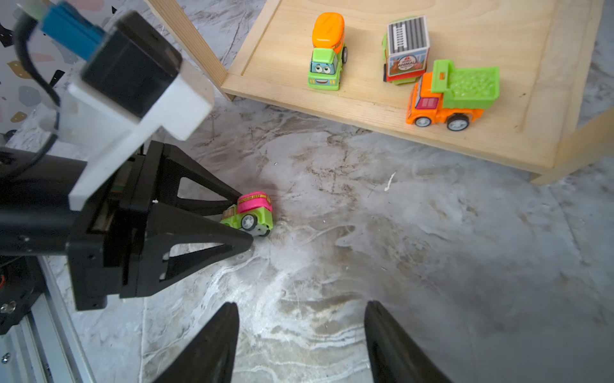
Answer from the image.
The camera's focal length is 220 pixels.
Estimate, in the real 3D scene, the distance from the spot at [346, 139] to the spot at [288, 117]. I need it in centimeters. approx 7.0 centimeters
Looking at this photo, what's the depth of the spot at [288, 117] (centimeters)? Maybe 23.4 centimeters.
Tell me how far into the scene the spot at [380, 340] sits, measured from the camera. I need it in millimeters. That's 79 millimeters.
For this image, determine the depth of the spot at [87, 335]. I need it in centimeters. Its depth is about 22.6 centimeters.
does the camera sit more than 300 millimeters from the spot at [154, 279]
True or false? False
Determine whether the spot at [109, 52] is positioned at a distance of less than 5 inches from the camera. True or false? True
